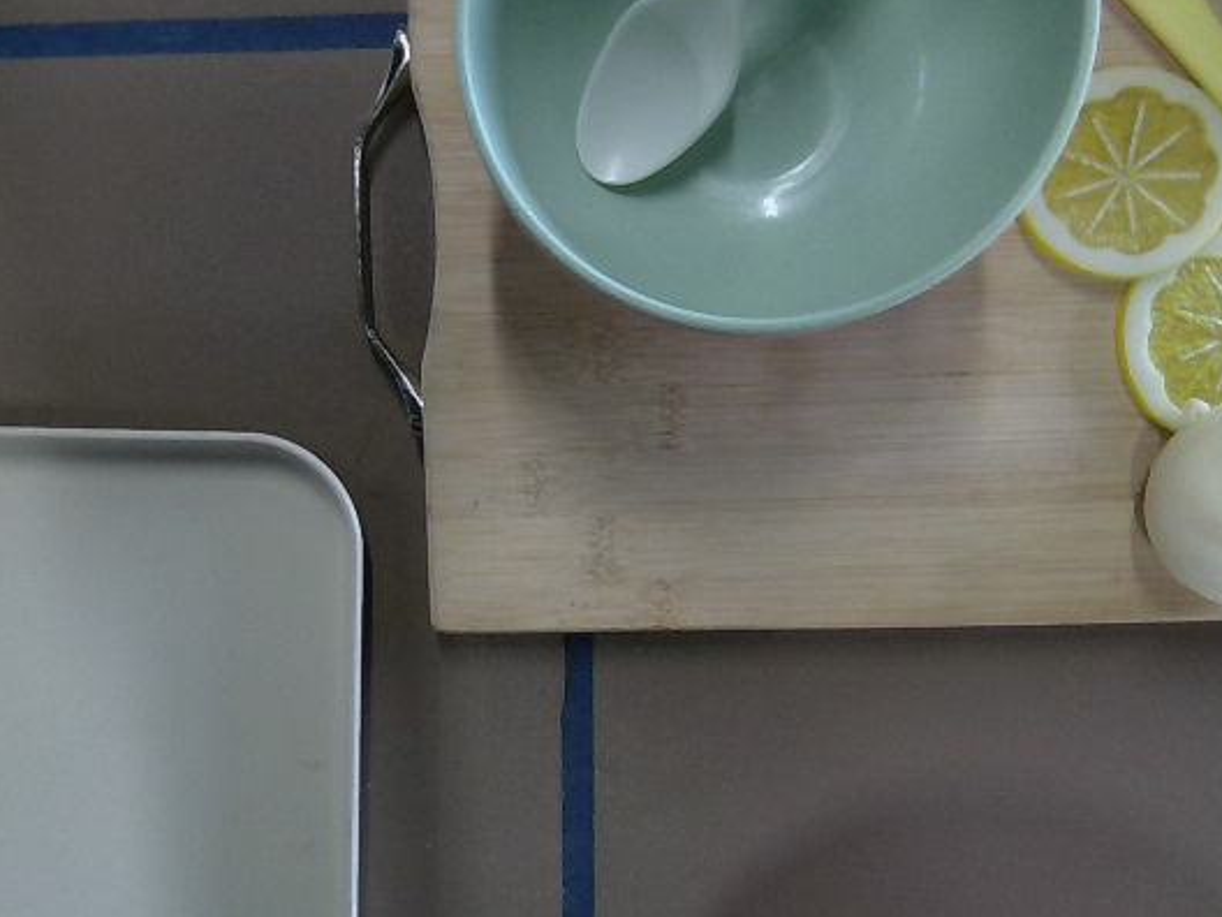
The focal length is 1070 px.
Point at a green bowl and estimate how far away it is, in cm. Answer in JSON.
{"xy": [815, 197], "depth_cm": 28.1}
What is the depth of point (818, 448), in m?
0.311
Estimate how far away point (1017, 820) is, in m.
0.327
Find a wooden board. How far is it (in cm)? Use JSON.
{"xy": [769, 496], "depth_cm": 31.3}
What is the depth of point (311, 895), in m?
0.339
